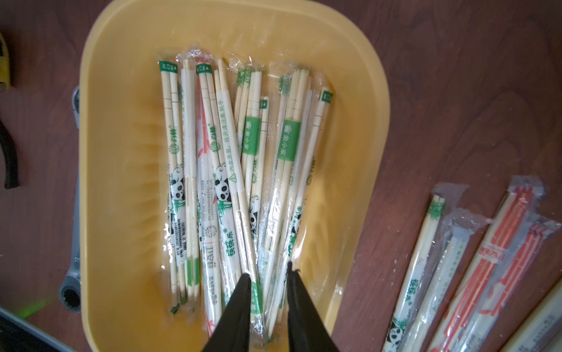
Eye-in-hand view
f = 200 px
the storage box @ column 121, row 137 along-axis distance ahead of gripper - 7.5 cm
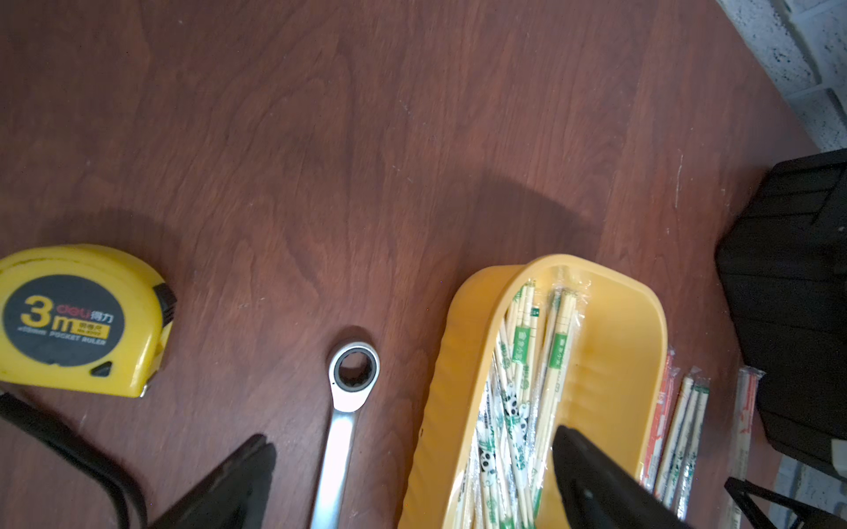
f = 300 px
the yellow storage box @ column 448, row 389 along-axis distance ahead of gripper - 6.7 cm
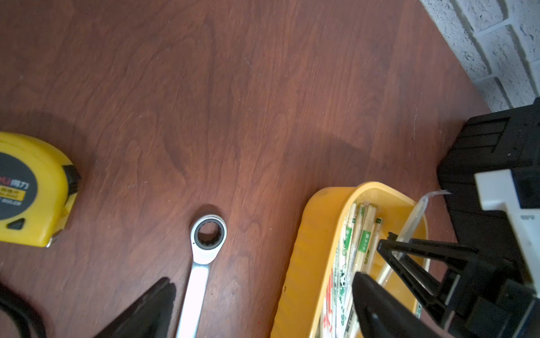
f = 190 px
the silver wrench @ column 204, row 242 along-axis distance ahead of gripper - 6.2 cm
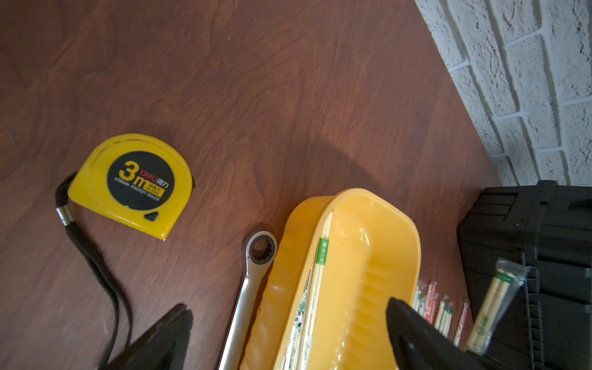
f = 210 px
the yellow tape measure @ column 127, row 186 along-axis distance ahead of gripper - 5.0 cm
